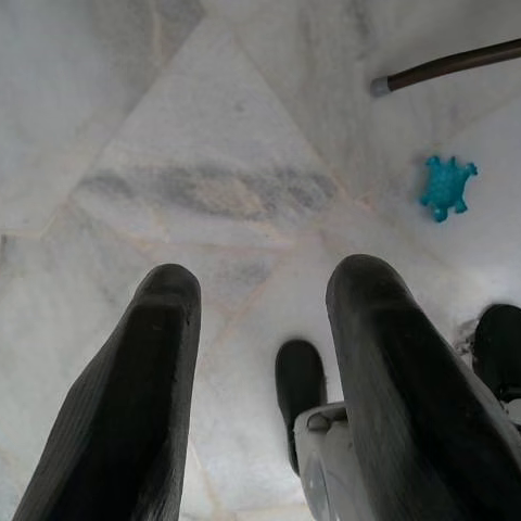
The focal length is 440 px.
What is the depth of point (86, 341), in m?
0.665
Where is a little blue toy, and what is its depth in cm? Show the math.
Position in the image: (446, 186)
Edges: (443, 220), (453, 156)
Span in the image = sqrt((453 - 443)^2 + (220 - 156)^2) = 65 px
True span ≈ 9.0 cm
Depth = focal length * true span / span in the image = 440 * 9.0 / 65 = 60.9 cm
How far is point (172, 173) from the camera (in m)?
0.657
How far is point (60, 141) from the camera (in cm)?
67.4
